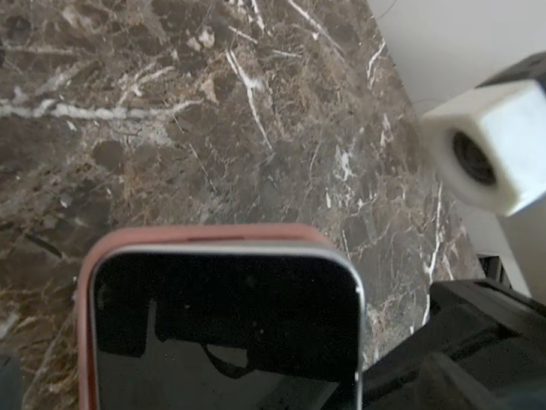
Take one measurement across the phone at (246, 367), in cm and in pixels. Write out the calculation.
True span ≈ 7.0 cm
Opposite edges: (79, 367), (361, 367)
Apparent span = 361 − 79 = 282 px
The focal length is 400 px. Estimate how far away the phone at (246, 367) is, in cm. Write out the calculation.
Distance = focal length × true span ÷ apparent span = 400 × 7.0 ÷ 282 = 9.9 cm
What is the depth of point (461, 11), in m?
0.496
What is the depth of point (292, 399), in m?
0.101
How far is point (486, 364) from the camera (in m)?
0.119
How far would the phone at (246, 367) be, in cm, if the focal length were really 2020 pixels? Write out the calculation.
Distance = focal length × true span ÷ apparent span = 2020 × 7.0 ÷ 282 = 50.1 cm
